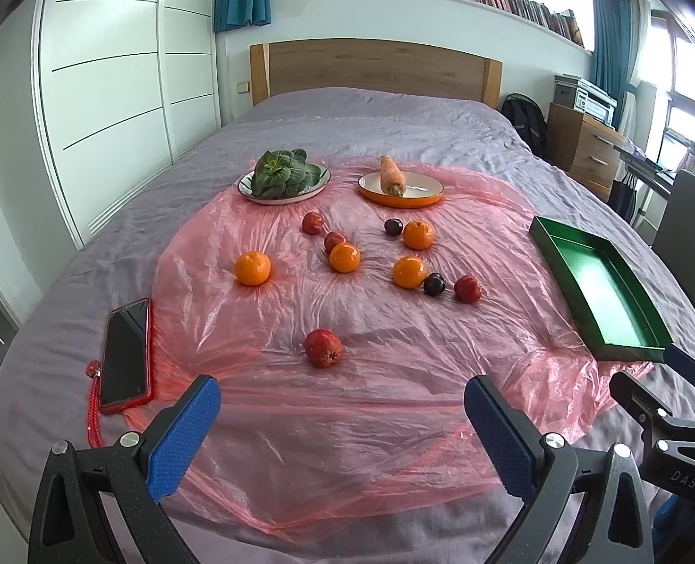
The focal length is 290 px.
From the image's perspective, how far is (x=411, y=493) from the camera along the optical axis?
0.166 meters

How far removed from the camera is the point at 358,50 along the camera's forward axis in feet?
4.319

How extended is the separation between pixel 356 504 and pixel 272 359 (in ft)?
0.497

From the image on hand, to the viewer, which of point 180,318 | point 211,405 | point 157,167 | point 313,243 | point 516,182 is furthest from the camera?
point 157,167

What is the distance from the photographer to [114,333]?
0.276 m

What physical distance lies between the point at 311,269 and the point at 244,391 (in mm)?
177

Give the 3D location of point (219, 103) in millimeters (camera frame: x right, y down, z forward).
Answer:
(-855, -1226, 1558)

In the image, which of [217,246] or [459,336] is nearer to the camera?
[459,336]

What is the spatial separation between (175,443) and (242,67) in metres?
2.085

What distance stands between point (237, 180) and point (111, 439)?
21.91 inches

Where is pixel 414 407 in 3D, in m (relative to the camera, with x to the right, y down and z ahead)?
(0.057, 0.105, 0.223)

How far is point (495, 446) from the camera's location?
0.244 feet

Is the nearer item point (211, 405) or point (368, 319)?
point (211, 405)

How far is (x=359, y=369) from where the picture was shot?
0.835 feet

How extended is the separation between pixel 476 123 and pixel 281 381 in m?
1.474

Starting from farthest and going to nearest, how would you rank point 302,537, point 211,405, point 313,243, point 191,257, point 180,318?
1. point 313,243
2. point 191,257
3. point 180,318
4. point 302,537
5. point 211,405

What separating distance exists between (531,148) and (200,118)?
203.1cm

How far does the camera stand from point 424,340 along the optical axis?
280 millimetres

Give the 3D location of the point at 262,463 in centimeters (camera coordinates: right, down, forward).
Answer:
(-6.5, 14.0, 18.6)

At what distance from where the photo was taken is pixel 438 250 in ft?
1.298

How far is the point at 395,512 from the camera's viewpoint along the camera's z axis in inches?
6.17

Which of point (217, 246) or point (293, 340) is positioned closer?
point (293, 340)

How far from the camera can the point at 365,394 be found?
0.234m
